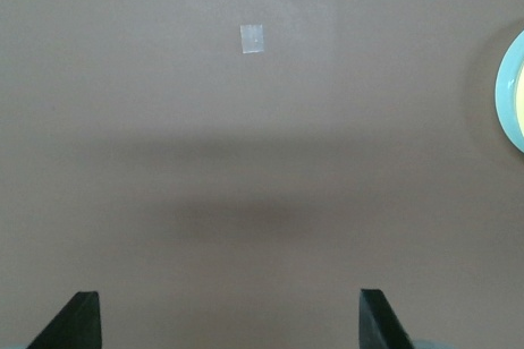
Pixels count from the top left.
| remaining stroke from fingertips to the small tape square | 33.6 cm. |
| claw alignment to the small tape square | Right 0.4 cm and up 14.5 cm. |
